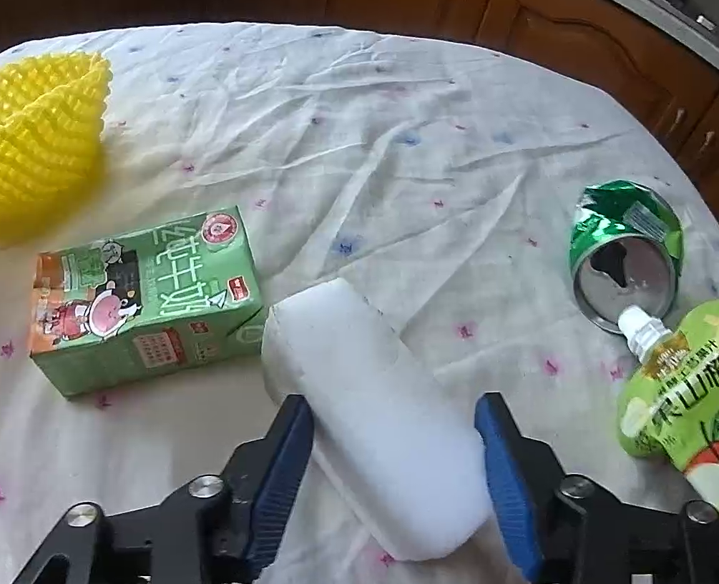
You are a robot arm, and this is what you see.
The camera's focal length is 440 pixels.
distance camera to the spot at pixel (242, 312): 13.8 cm
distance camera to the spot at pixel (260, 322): 14.4 cm
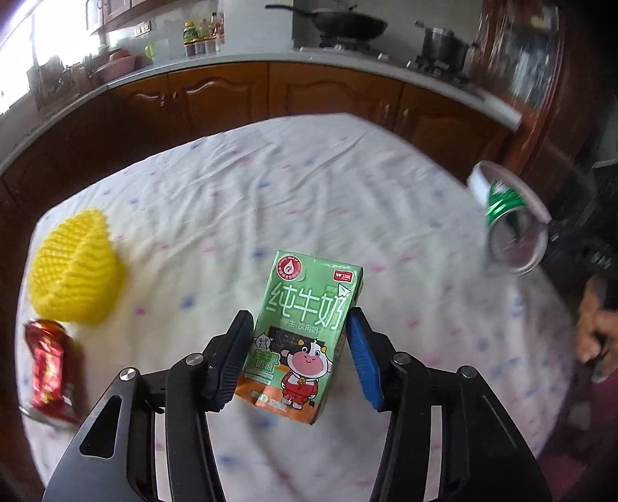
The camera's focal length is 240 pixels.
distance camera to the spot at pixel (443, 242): 22.9 cm
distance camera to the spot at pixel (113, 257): 18.3 cm
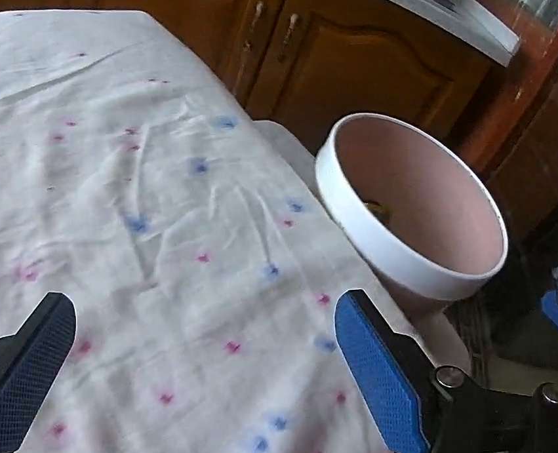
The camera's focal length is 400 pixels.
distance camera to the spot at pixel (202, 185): 27.5 cm
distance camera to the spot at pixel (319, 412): 19.9 cm
